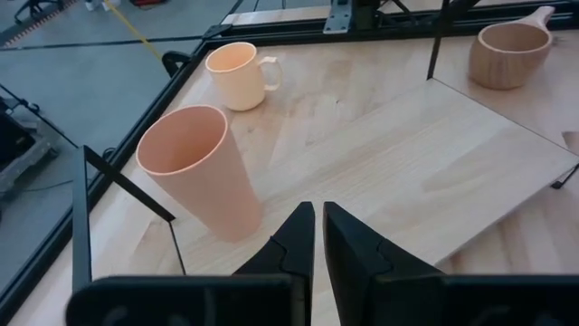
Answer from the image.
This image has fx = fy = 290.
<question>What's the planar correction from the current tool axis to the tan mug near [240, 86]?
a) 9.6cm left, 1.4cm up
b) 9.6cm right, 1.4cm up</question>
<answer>a</answer>
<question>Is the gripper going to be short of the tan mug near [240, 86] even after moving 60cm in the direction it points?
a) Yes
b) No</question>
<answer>b</answer>
